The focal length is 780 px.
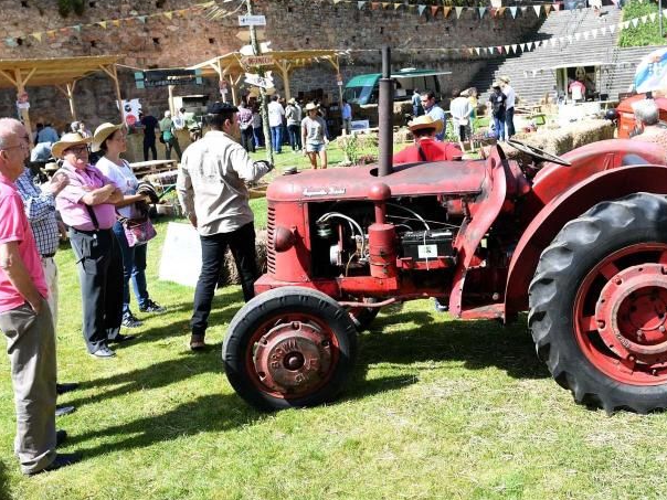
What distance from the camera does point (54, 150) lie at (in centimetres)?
580

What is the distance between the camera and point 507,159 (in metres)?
4.30

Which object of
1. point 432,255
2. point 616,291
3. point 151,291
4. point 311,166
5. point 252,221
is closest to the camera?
point 616,291

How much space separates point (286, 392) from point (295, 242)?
0.86 meters

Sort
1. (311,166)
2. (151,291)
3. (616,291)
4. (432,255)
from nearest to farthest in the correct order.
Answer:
(616,291), (432,255), (151,291), (311,166)

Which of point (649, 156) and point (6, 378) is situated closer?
point (649, 156)

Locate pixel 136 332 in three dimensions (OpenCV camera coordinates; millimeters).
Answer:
(-1541, 653, 6292)

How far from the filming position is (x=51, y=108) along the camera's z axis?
22.3m

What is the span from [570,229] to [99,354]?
3.63m

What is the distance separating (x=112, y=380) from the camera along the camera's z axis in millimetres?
5282

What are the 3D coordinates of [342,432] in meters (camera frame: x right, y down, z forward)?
(0.05, 0.92, 3.92)

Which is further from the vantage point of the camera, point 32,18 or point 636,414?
point 32,18

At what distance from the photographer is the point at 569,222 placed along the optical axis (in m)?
3.74

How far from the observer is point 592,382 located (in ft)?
11.9

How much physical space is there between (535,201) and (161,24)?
2273cm

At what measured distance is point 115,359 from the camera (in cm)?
571

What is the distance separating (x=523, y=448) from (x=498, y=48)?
30586 millimetres

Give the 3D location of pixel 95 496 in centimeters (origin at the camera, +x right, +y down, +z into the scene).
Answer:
(-107, 112, 363)

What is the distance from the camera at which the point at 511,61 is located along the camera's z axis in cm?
3582

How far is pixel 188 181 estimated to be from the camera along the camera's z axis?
5471mm

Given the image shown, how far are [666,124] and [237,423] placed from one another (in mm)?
5850

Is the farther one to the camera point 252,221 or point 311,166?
point 311,166

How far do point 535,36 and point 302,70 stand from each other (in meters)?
16.0
